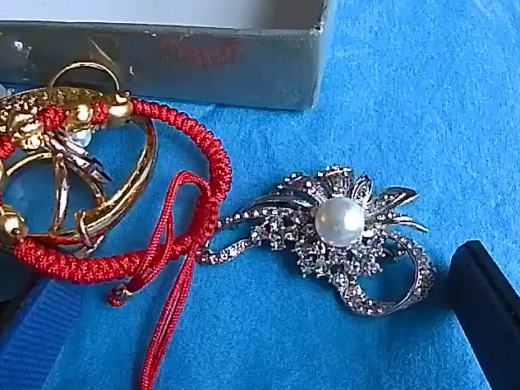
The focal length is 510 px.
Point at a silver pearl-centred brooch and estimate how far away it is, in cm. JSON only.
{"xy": [336, 234], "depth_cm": 11.5}
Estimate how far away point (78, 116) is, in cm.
11.4
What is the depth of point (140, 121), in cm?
13.9
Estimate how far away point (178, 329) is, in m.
0.11
